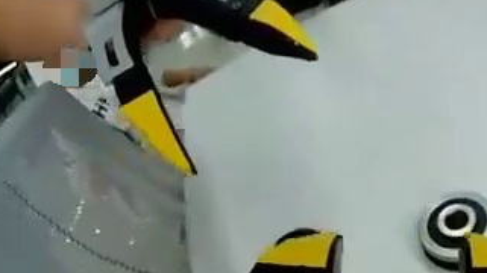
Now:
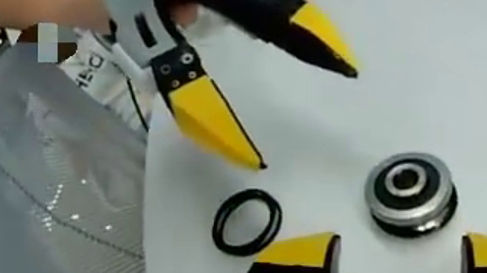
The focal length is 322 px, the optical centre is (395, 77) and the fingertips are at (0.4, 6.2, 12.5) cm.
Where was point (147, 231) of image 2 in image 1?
[193, 261]
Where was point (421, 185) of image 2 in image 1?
[469, 224]
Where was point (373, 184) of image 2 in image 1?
[427, 222]
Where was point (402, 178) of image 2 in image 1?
[453, 218]
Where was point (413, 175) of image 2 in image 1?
[462, 214]
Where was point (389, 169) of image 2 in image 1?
[440, 208]
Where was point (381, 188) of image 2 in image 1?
[433, 227]
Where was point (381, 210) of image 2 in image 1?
[432, 246]
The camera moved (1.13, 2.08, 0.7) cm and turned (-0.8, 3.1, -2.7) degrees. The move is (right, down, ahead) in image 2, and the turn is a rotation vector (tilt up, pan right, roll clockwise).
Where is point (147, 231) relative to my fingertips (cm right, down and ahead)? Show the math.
Match in image 1: (193, 261)
Lens distortion: too large to triangulate
Estimated depth ≈ 15.4 cm
Right of the camera ≈ -17.2 cm
Down from the camera ≈ 10.7 cm
From the fingertips = (right, down, depth) − fingertips = (-17.2, 10.7, 15.4) − (0.4, 6.2, 12.5) = (-17.6, 4.5, 2.9) cm
Between the fingers? no
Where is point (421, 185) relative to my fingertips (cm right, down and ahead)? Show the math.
Match in image 1: (469, 224)
Lens distortion: too large to triangulate
Estimated depth ≈ 13.9 cm
Right of the camera ≈ 1.1 cm
Down from the camera ≈ 4.9 cm
From the fingertips = (right, down, depth) − fingertips = (1.1, 4.9, 13.9) − (0.4, 6.2, 12.5) = (0.7, -1.3, 1.4) cm
Between the fingers? maybe
